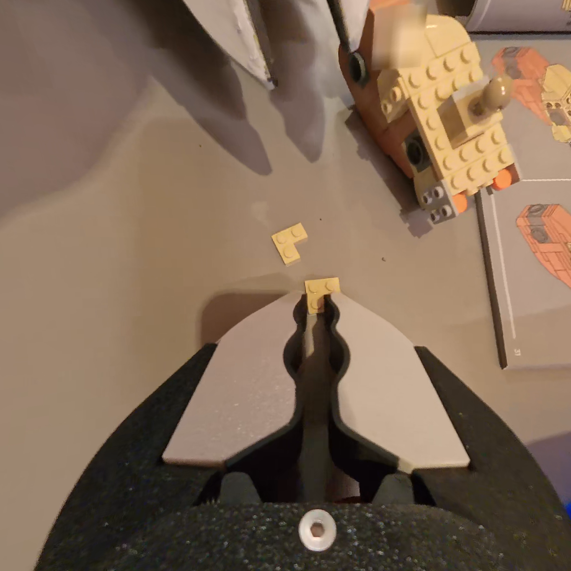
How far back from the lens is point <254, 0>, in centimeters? 10.1 centimeters
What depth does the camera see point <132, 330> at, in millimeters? 148 millimeters
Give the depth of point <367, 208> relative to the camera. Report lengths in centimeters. 15.8 centimeters
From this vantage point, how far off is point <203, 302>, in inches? 5.9 inches
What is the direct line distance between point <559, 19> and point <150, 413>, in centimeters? 26.0 centimeters
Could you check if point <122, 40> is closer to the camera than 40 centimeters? Yes
